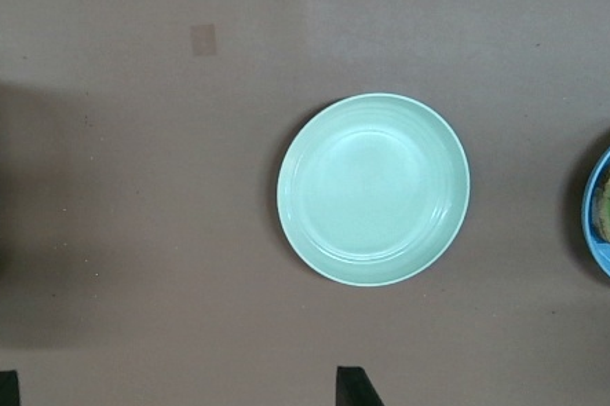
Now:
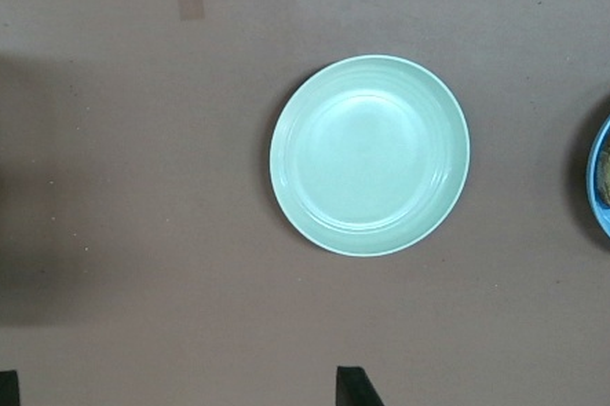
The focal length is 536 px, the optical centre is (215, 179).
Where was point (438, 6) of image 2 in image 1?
[441, 46]
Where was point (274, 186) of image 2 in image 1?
[281, 217]
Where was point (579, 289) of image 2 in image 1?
[574, 320]
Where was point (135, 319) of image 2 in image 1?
[143, 344]
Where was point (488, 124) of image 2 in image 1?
[487, 160]
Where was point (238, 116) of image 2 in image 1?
[247, 148]
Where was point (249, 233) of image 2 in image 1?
[256, 261]
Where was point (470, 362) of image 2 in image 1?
[468, 390]
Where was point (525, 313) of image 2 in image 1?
[522, 342]
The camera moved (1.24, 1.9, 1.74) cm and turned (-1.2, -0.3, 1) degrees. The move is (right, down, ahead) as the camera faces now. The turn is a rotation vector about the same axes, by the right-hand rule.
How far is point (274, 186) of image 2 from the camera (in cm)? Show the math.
In image 1: (281, 217)
Lens distortion: small
With the camera's turn undone = (281, 217) rotated by (1.2, 0.3, -1) degrees = (284, 205)
Disparity in y = 205 - 186 = 19 px
Pixels from centre = 205 - 179 = 26 px
Depth = (focal length * move down - pixels from centre * move ahead) / disparity = (536 * 1.9 - 26 * 1.74) / 19 = (1018.4 - 45.24) / 19 = 973.16 / 19 = 51.2 cm
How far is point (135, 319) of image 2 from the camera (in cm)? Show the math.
In image 1: (143, 344)
Lens distortion: small
With the camera's turn undone = (143, 344) rotated by (1.2, 0.3, -1) degrees = (149, 333)
Disparity in x = 149 - 135 = 14 px
Pixels from centre = 149 - 215 = -66 px
Depth = (focal length * move right - pixels from centre * move ahead) / disparity = (536 * 1.24 - (-66) * 1.74) / 14 = (664.64 - (-114.84)) / 14 = 779.48 / 14 = 55.7 cm
